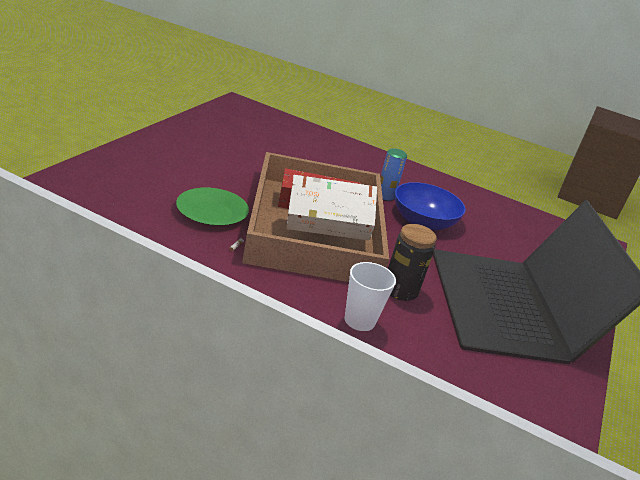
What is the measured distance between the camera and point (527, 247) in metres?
1.676

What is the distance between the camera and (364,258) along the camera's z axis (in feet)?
4.452

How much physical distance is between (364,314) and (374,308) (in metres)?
0.024

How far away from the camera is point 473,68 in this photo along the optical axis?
4.609 meters

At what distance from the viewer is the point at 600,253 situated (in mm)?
1364

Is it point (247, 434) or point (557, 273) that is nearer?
point (247, 434)

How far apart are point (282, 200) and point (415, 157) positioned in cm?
258.7

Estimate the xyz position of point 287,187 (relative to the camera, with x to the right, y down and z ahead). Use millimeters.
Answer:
(-77, -125, 1547)

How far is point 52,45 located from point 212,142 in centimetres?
317.6

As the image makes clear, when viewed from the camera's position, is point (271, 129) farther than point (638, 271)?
Yes

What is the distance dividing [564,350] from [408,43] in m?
3.771

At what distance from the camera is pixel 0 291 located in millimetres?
1252

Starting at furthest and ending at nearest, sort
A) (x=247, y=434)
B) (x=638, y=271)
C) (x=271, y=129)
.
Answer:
1. (x=271, y=129)
2. (x=638, y=271)
3. (x=247, y=434)

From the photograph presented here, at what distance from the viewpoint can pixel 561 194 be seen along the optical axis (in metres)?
3.929

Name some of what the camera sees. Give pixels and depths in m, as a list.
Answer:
- cup (366,298): 1.207 m
- box (332,207): 1.412 m

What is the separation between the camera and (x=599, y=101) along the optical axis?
4.385 m

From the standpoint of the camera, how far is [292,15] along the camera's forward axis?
495.3 centimetres

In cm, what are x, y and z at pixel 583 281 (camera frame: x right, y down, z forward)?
(55.4, 8.7, 136.8)
